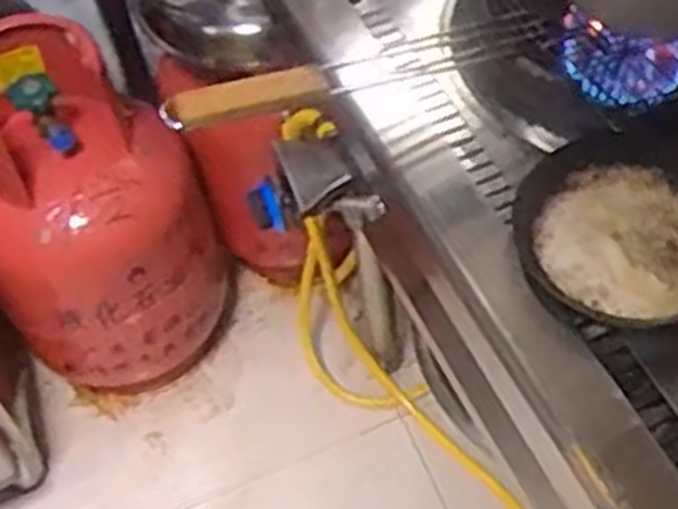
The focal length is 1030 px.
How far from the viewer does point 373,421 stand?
1.648 m

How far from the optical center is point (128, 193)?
4.534 ft

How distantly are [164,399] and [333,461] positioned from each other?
29.9cm

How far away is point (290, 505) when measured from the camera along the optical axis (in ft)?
5.124

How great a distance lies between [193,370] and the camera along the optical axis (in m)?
1.733

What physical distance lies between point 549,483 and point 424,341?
0.270 metres

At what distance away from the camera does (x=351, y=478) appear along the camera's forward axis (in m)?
1.577

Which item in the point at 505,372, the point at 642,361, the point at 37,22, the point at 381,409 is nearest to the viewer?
the point at 642,361

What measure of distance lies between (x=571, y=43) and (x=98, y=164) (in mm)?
726

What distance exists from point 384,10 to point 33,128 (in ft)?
1.844

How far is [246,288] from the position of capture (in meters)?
1.873

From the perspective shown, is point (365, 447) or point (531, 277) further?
point (365, 447)

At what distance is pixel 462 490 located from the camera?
150.9 cm

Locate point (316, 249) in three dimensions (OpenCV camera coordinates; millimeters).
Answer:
(-34, -8, 1630)

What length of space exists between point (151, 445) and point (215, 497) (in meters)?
0.152

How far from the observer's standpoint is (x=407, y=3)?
3.584 feet

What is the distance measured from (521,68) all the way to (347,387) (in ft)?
2.947

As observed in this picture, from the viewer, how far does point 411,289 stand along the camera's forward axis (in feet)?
4.958

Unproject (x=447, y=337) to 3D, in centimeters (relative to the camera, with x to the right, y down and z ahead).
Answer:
(16.1, 12.3, 151.8)

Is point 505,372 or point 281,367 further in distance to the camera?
point 281,367

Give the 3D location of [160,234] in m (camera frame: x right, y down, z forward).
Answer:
(-0.242, -0.028, 1.417)

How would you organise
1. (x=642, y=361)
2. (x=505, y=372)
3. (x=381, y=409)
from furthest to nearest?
(x=381, y=409) > (x=505, y=372) > (x=642, y=361)
